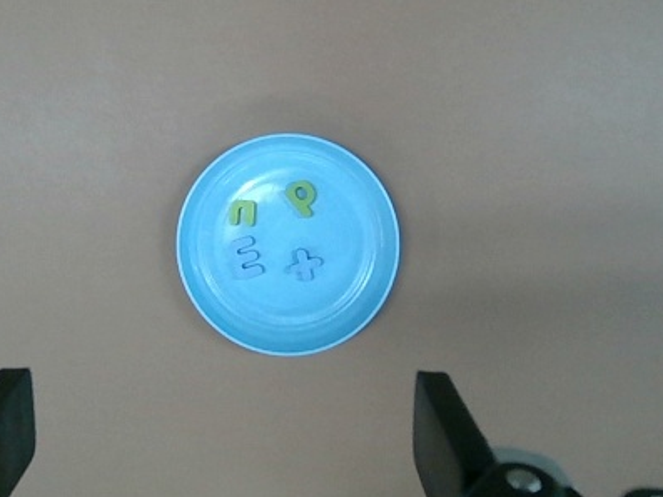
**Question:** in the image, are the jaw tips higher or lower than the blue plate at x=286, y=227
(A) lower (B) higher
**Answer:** A

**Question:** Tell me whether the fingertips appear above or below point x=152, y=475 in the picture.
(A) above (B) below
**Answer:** A

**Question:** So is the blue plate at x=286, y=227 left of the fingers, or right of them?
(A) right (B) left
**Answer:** A

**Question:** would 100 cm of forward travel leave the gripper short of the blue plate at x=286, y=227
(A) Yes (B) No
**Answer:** B

